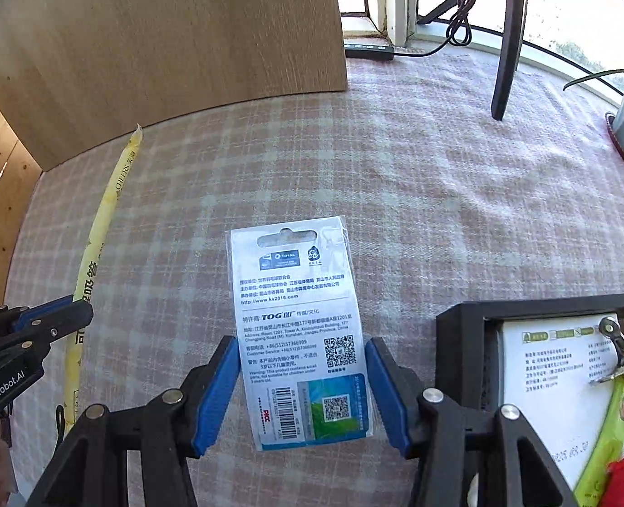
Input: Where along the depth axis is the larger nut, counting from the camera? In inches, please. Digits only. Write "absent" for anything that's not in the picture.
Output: absent
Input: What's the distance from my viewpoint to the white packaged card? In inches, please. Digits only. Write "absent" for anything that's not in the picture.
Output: 4.5
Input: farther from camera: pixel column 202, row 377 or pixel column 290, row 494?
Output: pixel column 290, row 494
